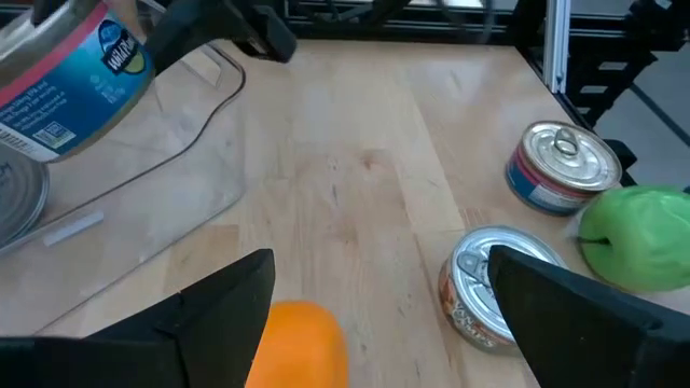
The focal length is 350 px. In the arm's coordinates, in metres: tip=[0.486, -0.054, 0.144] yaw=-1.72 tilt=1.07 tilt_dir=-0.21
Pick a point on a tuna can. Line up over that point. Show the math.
Tuna can: pixel (466, 291)
Spot straight below the gripper: (348, 353)
Offset right in the image ≈ 0.078 m
Offset up in the image ≈ 0.044 m
Image right, in the arm's axes = (cos(yaw), sin(yaw)) = (cos(-1.72), sin(-1.72)) = (-0.149, -0.989)
Image up, in the arm's axes = (-sin(yaw), cos(yaw)) = (0.989, -0.149)
Move = offset right · image right + offset up · image up = 0.078 · (-0.149, -0.989) + 0.044 · (0.989, -0.149) = (0.032, -0.084) m
Target = tip + move = (0.486, -0.054) + (0.032, -0.084) = (0.518, -0.138) m
Distance to move = √(0.032² + (-0.084)²) = 0.090 m
Lined up before the move (within 0.02 m)? 0.090 ≥ 0.02, so no
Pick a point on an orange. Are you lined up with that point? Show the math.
Orange: pixel (300, 360)
Spot straight below the gripper: (348, 353)
Offset right in the image ≈ -0.024 m
Offset up in the image ≈ -0.010 m
Image right, in the arm's axes = (cos(yaw), sin(yaw)) = (cos(-1.72), sin(-1.72)) = (-0.149, -0.989)
Image up, in the arm's axes = (-sin(yaw), cos(yaw)) = (0.989, -0.149)
Move = offset right · image right + offset up · image up = -0.024 · (-0.149, -0.989) + (-0.010) · (0.989, -0.149) = (-0.006, 0.025) m
Target = tip + move = (0.486, -0.054) + (-0.006, 0.025) = (0.480, -0.029) m
Distance to move = √((-0.006)² + 0.025²) = 0.026 m
Lined up (within 0.02 m)? 0.026 ≥ 0.02, so no
